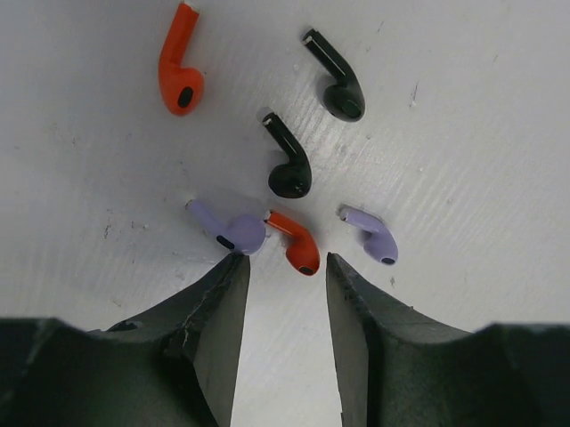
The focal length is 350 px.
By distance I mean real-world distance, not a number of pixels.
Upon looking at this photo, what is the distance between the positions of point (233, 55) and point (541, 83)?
0.12 m

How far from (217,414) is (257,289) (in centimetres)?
7.3

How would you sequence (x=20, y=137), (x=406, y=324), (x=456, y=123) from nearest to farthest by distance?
(x=406, y=324) → (x=20, y=137) → (x=456, y=123)

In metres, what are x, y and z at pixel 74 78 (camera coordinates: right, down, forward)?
(-0.065, -0.043, 0.107)

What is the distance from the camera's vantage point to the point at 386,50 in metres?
0.12

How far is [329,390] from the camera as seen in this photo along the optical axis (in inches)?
8.26

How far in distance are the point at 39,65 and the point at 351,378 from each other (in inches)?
4.96

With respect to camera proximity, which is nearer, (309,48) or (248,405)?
(309,48)

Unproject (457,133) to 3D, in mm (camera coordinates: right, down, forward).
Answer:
(71, -34, 143)

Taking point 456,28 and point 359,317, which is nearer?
point 359,317

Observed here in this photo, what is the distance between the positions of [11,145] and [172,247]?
0.208 feet

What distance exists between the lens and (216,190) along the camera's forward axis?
0.439ft

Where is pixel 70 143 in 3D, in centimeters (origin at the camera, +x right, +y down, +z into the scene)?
(-7.2, -2.5, 11.5)

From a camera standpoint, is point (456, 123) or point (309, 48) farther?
point (456, 123)

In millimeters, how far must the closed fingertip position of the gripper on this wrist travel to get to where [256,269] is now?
16

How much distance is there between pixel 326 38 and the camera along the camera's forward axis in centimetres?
11.6

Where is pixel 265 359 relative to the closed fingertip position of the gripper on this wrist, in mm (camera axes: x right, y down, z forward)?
(-10, 58, 36)

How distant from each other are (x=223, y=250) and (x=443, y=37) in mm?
116

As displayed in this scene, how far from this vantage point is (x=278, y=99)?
12.2 cm

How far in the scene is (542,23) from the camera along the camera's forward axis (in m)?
0.13

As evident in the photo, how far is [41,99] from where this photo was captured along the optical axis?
10.8 centimetres

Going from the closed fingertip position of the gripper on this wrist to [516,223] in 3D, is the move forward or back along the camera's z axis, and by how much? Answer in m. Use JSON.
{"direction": "forward", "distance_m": 0.025}

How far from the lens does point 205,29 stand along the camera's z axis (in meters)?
0.11

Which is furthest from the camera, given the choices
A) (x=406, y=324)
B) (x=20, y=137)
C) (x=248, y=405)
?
(x=248, y=405)

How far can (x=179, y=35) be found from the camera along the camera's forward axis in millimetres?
104

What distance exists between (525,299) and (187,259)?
195 mm

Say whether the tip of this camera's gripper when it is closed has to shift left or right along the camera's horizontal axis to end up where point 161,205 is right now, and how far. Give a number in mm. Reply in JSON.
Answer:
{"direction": "left", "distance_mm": 47}
